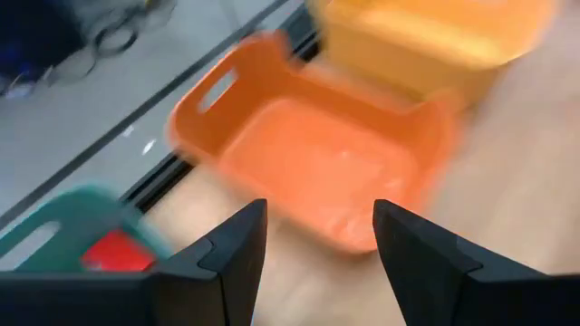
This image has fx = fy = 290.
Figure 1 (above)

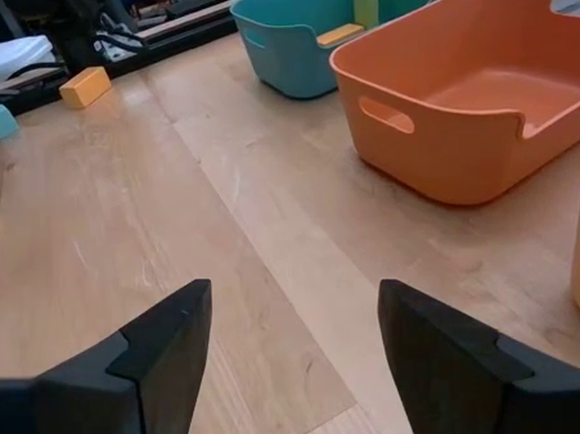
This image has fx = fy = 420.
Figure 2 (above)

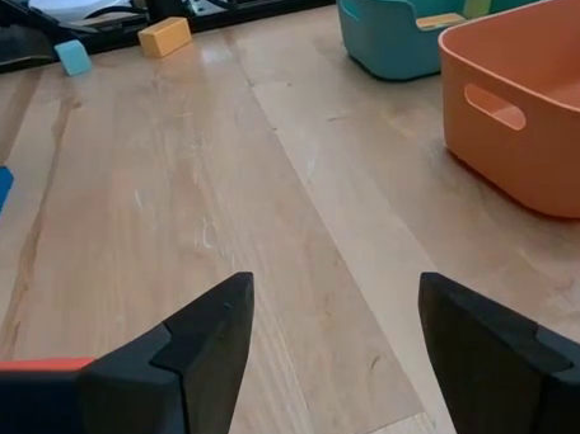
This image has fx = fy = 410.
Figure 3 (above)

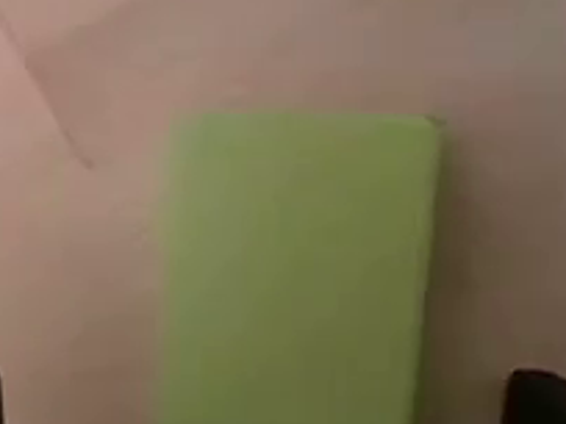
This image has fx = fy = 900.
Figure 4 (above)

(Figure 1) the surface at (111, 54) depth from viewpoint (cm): 182.5
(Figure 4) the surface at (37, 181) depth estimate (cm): 10.9
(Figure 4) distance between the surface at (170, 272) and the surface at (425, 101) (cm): 3.5
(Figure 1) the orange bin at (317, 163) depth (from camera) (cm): 29.2
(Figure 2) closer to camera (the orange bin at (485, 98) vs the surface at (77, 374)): surface at (77, 374)
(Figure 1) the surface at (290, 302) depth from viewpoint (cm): 23.4
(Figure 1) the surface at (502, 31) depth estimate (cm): 31.8
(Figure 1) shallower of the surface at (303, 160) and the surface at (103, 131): surface at (303, 160)
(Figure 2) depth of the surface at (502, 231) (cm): 26.2
